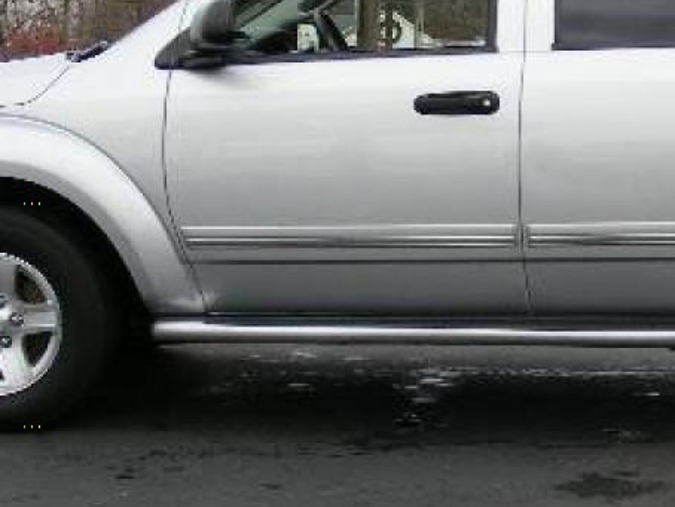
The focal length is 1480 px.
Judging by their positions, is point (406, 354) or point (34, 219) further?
point (406, 354)

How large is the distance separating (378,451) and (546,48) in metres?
1.54

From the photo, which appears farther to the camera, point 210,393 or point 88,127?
point 210,393

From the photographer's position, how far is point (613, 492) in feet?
15.5

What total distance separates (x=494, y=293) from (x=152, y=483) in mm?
1338

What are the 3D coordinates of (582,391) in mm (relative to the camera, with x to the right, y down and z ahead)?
(1034, 586, 6217)

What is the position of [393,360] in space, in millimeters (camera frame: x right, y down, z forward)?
(261, 499, 6927)

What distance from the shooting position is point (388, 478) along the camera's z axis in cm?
495

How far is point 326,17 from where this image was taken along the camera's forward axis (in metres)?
5.62

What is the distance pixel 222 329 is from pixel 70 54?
1.22m

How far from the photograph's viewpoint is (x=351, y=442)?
17.8 feet

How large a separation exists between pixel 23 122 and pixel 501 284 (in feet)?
5.86

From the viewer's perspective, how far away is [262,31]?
215 inches

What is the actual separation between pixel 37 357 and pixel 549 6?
226cm

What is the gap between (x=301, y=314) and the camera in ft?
17.7

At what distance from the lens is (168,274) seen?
211 inches

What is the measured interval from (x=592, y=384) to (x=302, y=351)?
1.51 m

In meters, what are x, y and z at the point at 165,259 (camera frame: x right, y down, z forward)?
(-0.60, 0.02, 5.35)

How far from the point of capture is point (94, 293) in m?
5.39

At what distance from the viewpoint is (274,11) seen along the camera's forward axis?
5.50m

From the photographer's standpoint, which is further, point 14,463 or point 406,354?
point 406,354
